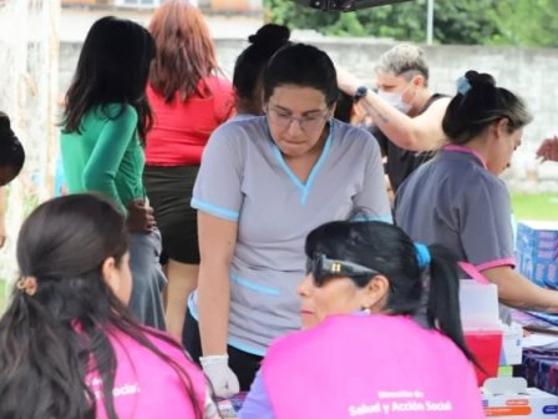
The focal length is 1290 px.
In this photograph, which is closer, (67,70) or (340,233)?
(340,233)

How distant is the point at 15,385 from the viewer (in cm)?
183

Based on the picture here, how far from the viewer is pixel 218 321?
3.05 meters

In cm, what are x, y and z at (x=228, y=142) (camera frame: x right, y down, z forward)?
(-12, -16, 310)

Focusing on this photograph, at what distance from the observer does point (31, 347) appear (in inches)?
73.6

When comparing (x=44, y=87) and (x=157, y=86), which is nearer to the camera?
(x=157, y=86)

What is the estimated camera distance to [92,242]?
1.94 m

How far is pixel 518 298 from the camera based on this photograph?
3.39 m

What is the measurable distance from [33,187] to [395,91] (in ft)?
14.8

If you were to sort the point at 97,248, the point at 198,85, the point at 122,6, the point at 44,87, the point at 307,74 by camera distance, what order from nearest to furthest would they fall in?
1. the point at 97,248
2. the point at 307,74
3. the point at 198,85
4. the point at 44,87
5. the point at 122,6

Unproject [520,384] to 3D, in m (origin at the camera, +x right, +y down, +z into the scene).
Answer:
(0.53, 0.38, 2.80)

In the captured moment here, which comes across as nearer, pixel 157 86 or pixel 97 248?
pixel 97 248

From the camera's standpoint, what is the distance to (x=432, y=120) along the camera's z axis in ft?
17.7

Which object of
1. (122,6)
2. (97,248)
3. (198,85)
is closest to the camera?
(97,248)

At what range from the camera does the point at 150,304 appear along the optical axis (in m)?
4.32

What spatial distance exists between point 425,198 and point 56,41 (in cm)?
841

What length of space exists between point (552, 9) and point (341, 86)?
2440 centimetres

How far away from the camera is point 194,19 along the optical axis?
4985 mm

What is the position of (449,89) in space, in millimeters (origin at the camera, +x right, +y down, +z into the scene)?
(2286, -1616, 17230)

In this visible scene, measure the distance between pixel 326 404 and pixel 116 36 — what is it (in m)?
2.49

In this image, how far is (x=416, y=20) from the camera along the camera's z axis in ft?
98.4

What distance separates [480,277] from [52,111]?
8.34 meters

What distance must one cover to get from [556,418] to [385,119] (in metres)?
2.59
